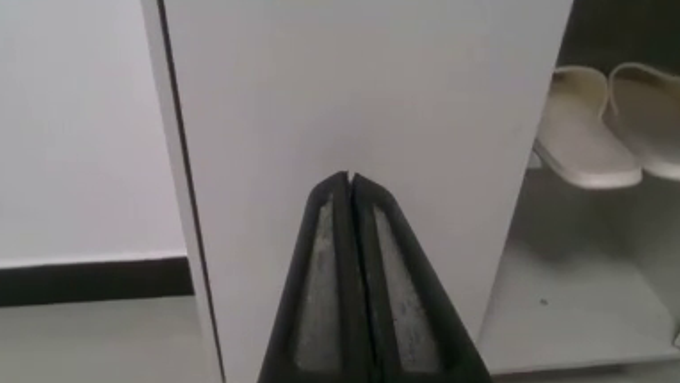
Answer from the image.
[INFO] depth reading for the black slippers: Not visible
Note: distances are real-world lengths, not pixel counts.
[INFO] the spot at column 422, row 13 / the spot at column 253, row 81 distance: 10.3cm
